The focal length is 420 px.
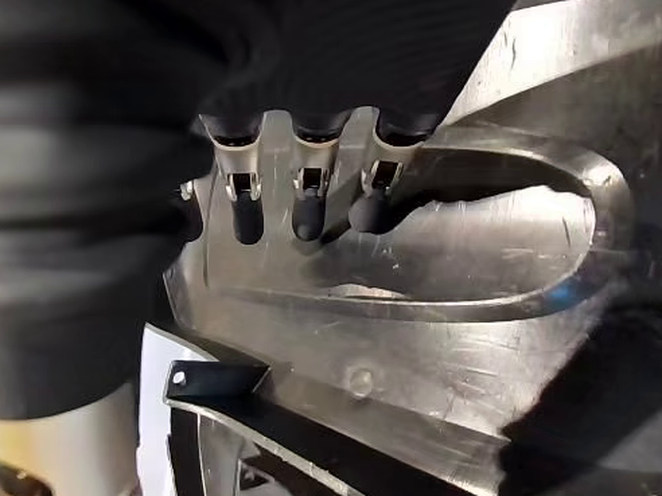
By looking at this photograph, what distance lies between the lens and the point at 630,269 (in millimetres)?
110

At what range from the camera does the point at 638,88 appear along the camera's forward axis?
11.1 centimetres

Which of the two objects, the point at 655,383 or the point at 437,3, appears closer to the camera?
the point at 437,3

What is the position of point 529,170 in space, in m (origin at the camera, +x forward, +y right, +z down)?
(0.127, 0.054, -0.021)

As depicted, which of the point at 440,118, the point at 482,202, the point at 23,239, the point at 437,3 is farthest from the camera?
the point at 482,202

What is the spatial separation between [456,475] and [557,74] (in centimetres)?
12.0

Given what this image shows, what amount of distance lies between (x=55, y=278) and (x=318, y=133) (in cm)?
8.4

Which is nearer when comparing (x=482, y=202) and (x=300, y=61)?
(x=300, y=61)

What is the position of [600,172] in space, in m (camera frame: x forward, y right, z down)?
(0.115, 0.066, -0.018)

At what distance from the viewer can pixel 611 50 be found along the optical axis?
0.115 metres

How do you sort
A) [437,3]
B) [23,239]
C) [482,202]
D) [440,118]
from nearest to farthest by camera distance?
[23,239] → [437,3] → [440,118] → [482,202]

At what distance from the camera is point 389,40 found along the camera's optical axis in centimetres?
7.1

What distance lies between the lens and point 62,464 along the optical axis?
2.36 inches

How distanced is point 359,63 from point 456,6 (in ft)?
0.052

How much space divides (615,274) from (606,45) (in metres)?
0.056

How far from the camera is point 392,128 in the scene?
105 mm

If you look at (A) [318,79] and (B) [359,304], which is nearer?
(A) [318,79]

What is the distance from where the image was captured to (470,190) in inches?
5.54

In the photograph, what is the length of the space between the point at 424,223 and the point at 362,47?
8.8 centimetres

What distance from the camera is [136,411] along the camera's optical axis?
70 millimetres

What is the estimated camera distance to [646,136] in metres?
0.110

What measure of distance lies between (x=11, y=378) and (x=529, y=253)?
4.90 inches

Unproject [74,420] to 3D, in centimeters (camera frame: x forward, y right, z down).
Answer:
(5.8, -3.9, 2.6)
